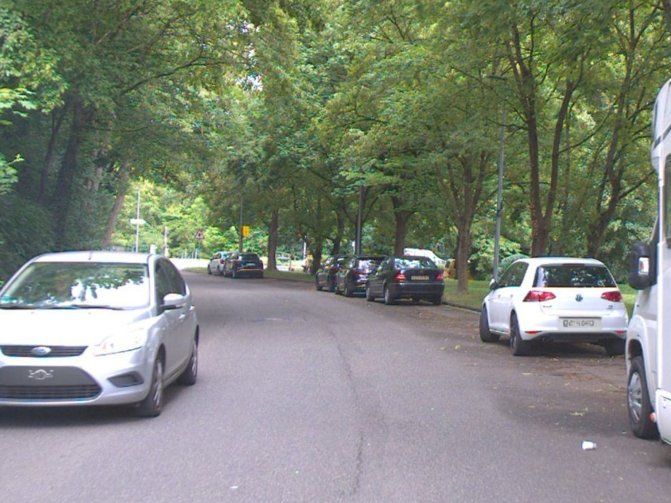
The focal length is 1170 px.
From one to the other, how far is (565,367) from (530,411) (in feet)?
15.2

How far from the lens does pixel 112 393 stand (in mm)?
10946

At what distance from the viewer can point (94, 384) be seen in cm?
1104

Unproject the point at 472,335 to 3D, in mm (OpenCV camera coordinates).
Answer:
(2590, 1517, 21995)

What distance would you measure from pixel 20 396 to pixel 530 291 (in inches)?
349

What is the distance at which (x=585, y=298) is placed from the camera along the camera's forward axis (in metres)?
17.3

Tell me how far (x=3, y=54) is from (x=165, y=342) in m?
8.69

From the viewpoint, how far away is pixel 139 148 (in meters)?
38.0

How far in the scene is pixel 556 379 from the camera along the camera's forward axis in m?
14.3

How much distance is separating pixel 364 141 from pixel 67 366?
97.1ft

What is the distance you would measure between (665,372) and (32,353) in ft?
18.7

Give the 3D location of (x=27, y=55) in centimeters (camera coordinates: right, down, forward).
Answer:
(-467, -285, 1846)

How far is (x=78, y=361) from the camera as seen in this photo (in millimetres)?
10846

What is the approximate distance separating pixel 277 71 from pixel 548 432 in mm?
20244

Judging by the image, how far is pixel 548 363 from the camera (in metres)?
16.9

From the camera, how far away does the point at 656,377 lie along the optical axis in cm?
925

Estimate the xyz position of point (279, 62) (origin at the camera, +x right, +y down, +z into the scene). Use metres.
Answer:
(-1.43, -4.64, 30.50)

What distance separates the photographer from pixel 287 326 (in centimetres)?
2480
